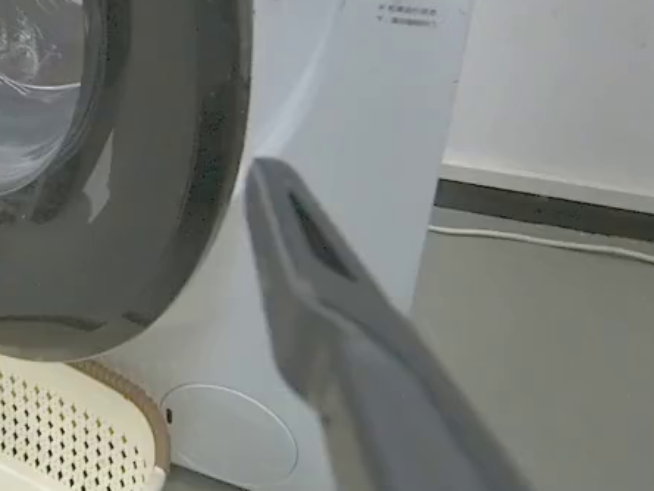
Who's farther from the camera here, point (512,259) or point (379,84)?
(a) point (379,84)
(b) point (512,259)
b
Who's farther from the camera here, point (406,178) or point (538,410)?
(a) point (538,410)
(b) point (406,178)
a
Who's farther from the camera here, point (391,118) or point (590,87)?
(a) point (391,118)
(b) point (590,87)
b
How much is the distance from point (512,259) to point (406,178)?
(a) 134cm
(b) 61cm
b
